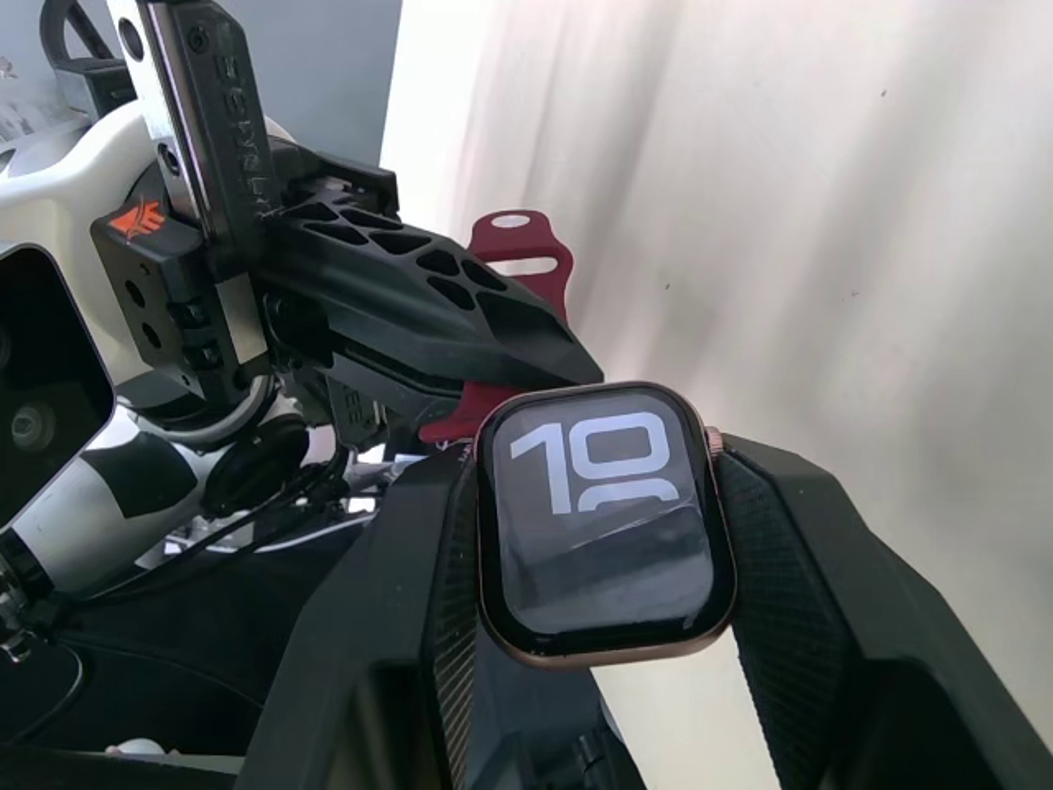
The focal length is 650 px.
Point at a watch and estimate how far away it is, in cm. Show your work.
Pixel: (603, 522)
Endpoints: (588, 387), (615, 662)
Apparent size = sqrt((615 - 588)^2 + (662 - 387)^2) = 276 px
True size: about 3.8 cm
Depth = focal length * true size / apparent size = 650 * 3.8 / 276 = 8.9 cm
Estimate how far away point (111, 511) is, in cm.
27.1
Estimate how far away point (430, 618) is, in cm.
6.1
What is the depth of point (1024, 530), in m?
0.104
